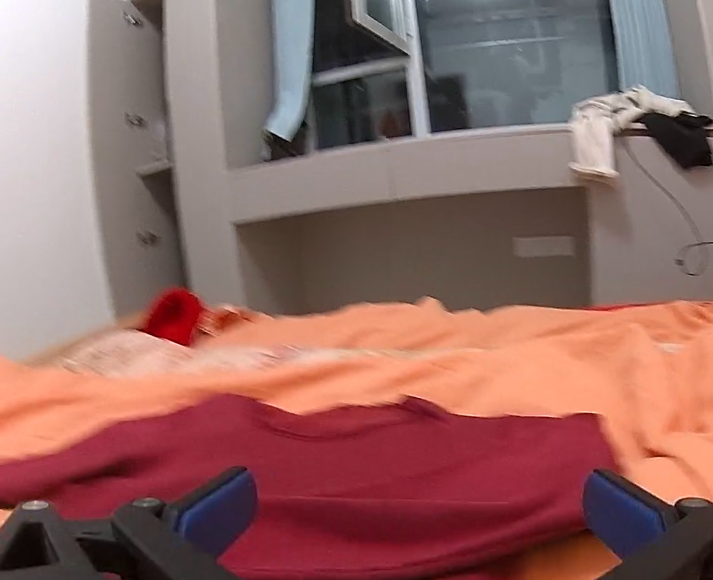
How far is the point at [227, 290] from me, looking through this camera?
2.12 m
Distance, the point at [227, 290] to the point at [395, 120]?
1.17 m
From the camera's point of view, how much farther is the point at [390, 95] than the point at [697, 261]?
1.05 m
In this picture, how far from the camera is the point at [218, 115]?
1.99 m
